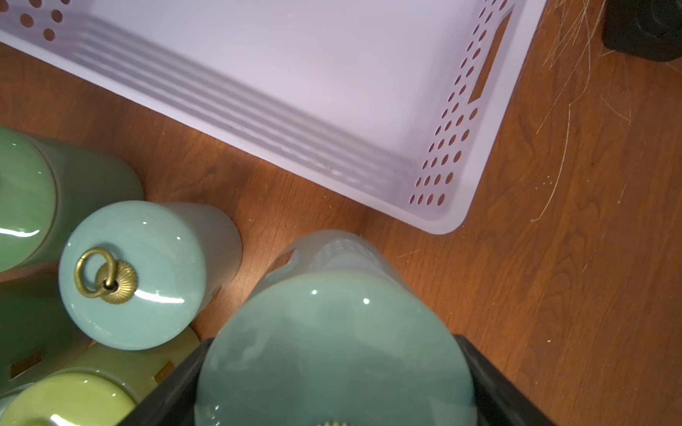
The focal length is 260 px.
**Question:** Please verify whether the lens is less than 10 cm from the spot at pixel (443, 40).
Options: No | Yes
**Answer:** No

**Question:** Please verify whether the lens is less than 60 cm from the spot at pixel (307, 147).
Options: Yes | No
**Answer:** Yes

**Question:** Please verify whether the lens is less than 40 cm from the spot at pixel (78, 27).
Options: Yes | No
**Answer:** Yes

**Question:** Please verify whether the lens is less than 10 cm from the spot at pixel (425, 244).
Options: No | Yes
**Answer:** No

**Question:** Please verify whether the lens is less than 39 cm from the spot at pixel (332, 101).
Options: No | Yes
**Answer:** Yes

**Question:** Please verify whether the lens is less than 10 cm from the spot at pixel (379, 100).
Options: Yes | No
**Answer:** No

